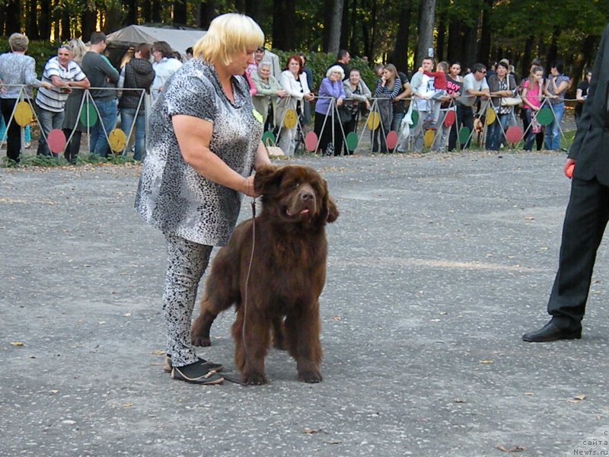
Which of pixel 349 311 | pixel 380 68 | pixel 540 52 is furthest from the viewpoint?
pixel 540 52

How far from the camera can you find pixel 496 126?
21.7 meters

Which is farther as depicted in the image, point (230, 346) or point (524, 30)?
point (524, 30)

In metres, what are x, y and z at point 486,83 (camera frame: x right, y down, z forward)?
(3.91, -3.12, 21.28)

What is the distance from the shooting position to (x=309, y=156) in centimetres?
1830

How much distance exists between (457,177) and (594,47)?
38.6 metres

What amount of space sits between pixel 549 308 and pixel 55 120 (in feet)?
35.2

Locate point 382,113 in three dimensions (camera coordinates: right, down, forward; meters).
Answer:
(1.53, -2.26, 19.42)

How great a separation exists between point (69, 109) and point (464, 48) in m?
35.5

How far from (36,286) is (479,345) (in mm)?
3409

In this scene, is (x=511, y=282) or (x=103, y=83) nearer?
(x=511, y=282)

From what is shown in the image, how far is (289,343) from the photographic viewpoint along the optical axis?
17.5 feet

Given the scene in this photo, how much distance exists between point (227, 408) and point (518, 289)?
3.73 meters

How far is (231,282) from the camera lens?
5.44m

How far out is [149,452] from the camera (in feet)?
13.7

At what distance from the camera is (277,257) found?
4953mm

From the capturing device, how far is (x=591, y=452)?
428 centimetres

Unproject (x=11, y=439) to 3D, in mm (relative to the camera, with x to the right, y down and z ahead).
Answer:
(-1290, 925, 4348)

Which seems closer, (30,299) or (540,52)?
(30,299)

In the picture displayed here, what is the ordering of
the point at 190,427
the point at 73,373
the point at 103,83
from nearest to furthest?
the point at 190,427
the point at 73,373
the point at 103,83

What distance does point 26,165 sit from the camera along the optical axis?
593 inches

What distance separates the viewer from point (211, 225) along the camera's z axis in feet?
16.5

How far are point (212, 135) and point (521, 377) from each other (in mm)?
2168
